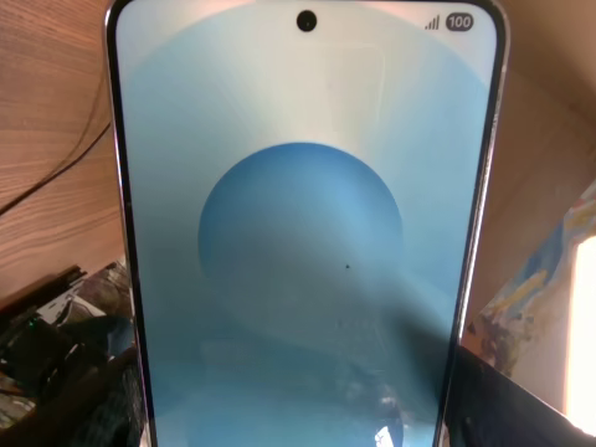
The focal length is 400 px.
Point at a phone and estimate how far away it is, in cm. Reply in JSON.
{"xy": [304, 109], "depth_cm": 6.6}
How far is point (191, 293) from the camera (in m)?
0.078
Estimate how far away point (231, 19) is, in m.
0.062
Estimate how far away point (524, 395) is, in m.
0.069
